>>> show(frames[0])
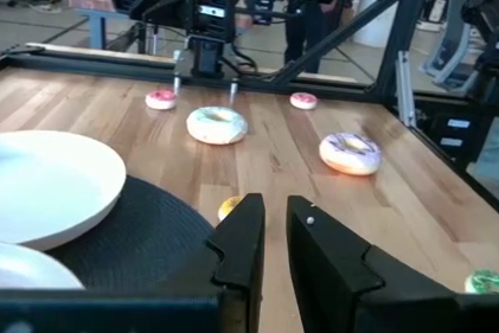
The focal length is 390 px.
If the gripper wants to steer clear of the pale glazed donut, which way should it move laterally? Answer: left
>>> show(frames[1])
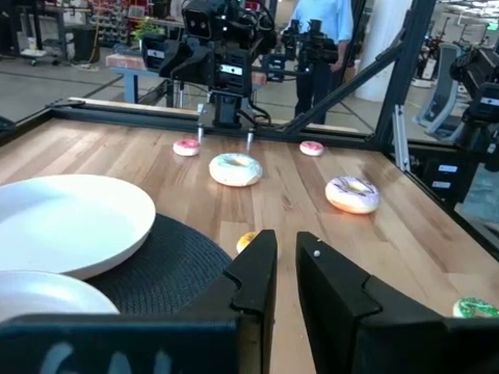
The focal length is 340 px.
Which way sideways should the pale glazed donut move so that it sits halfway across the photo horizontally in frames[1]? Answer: left
